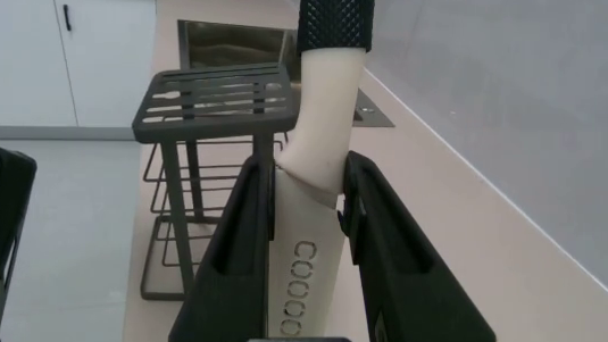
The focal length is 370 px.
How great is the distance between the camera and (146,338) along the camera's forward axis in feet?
1.048

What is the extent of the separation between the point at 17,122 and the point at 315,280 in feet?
6.624

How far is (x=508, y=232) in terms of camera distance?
0.471 m

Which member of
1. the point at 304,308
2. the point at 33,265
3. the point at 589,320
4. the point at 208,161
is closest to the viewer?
the point at 304,308

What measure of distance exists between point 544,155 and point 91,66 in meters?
1.681

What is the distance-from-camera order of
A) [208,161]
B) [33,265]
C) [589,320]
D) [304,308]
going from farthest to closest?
[33,265]
[208,161]
[589,320]
[304,308]

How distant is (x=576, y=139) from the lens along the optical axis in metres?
0.543

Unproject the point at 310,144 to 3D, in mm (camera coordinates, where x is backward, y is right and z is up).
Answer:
(-118, 2, 8)

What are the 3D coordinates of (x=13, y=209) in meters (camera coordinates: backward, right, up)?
(-0.428, -0.353, -0.047)

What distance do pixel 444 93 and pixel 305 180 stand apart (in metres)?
0.757

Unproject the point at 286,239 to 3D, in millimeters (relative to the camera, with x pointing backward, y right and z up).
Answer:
(-128, -6, -24)

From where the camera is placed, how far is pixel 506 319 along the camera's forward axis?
1.223 ft

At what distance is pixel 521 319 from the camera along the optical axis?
0.375 meters

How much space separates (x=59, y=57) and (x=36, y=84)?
6.96 inches

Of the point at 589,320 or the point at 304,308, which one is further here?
the point at 589,320

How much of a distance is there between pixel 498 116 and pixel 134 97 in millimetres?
1555

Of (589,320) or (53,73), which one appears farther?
(53,73)

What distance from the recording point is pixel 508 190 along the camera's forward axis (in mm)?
606

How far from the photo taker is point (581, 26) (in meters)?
0.528

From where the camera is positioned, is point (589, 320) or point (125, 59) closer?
point (589, 320)

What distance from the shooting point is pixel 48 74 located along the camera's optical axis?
5.061 feet

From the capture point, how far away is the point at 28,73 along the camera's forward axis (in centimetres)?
151.9

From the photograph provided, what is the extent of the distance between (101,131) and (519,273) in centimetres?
184.0
